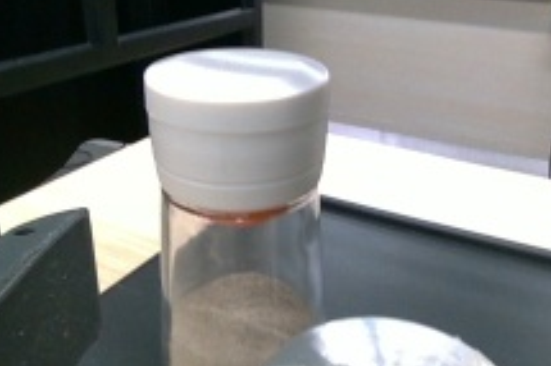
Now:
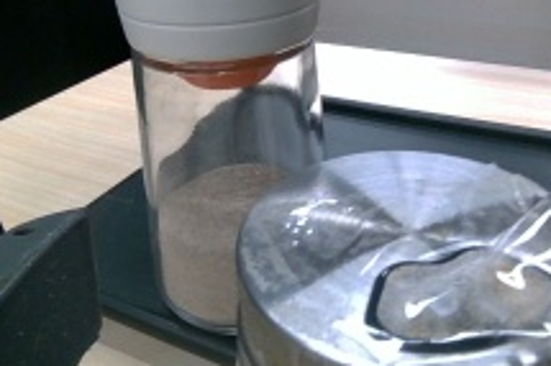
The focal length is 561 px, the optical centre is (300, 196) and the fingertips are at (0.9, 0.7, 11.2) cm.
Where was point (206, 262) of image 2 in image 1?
out of view
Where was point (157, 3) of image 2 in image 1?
[190, 165]
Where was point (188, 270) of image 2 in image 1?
out of view
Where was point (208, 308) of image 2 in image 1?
out of view
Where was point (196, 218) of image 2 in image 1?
[203, 327]
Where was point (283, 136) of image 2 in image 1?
[285, 257]
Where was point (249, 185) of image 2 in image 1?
[253, 295]
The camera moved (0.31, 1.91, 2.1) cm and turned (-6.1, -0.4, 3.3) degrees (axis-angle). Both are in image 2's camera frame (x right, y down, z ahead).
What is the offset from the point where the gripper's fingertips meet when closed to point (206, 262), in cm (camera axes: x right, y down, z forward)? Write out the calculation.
In image 1: out of view, so can't triangulate
Depth ≈ 18.8 cm
Right of the camera = (x - centre x) × depth / focal length = (206 - 300) × 18.8 / 561 = -3.2 cm
Down from the camera = (y - centre y) × depth / focal length = (262 - 196) × 18.8 / 561 = 2.2 cm
From the fingertips = (right, down, depth) - fingertips = (-3.2, 2.2, 18.8) - (0.9, 0.7, 11.2) = (-4.1, 1.5, 7.6) cm
Between the fingers? no
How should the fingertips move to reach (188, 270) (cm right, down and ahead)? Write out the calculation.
In image 1: out of view, so can't triangulate
Depth ≈ 19.1 cm
Right of the camera = (x - centre x) × depth / focal length = (188 - 300) × 19.1 / 561 = -3.8 cm
Down from the camera = (y - centre y) × depth / focal length = (270 - 196) × 19.1 / 561 = 2.5 cm
From the fingertips = (right, down, depth) - fingertips = (-3.8, 2.5, 19.1) - (0.9, 0.7, 11.2) = (-4.7, 1.8, 7.9) cm
Between the fingers? no
